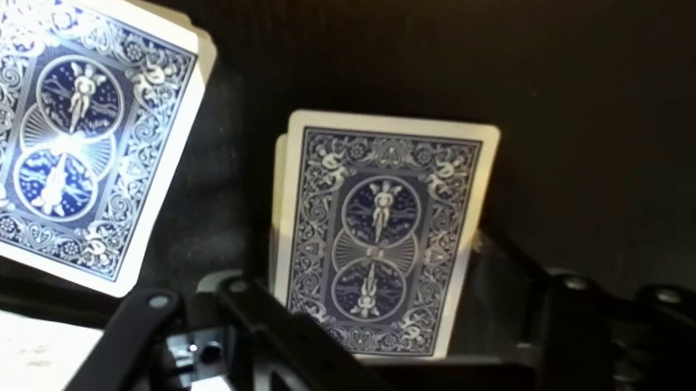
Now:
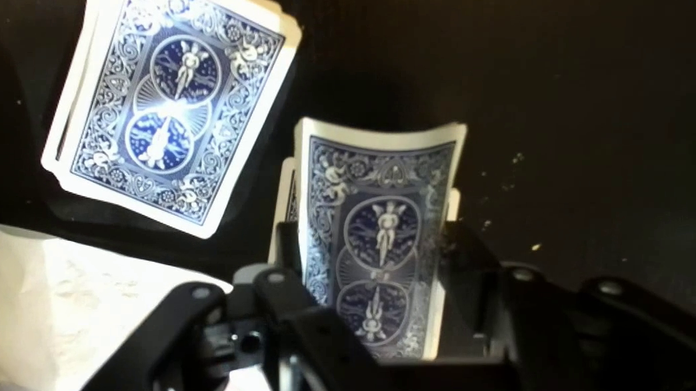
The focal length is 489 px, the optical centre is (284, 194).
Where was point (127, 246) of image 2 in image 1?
[30, 307]
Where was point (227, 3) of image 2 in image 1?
[123, 16]
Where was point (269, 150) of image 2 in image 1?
[191, 189]
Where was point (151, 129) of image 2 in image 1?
[44, 169]
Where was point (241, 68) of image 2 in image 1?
[146, 93]
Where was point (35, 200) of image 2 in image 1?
out of view
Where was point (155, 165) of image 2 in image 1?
[53, 211]
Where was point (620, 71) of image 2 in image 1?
[604, 86]
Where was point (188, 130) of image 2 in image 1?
[89, 169]
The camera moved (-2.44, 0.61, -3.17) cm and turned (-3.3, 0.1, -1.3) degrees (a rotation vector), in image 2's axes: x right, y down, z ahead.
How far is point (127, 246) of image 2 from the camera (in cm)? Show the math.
Match in image 1: (30, 307)
Lens distortion: small
Without the rotation = (30, 307) rotated by (3.3, -0.1, 1.3) degrees = (30, 272)
Shift in x = 30 - 127 = -97 px
Pixels from centre = 30 - 284 = -254 px
Depth = (focal length * move right - pixels from centre * move ahead) / shift = (489 * (-2.44) - (-254) * (-3.17)) / (-97) = (-1193.16 - 805.18) / (-97) = -1998.34 / (-97) = 20.6 cm
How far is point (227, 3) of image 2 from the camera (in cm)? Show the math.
Match in image 1: (123, 16)
Lens distortion: small
Without the rotation = (123, 16) rotated by (3.3, -0.1, 1.3) degrees = (123, -20)
Shift in x = 123 - 227 = -104 px
Pixels from centre = 123 - 284 = -161 px
Depth = (focal length * move right - pixels from centre * move ahead) / shift = (489 * (-2.44) - (-161) * (-3.17)) / (-104) = (-1193.16 - 510.37) / (-104) = -1703.53 / (-104) = 16.4 cm
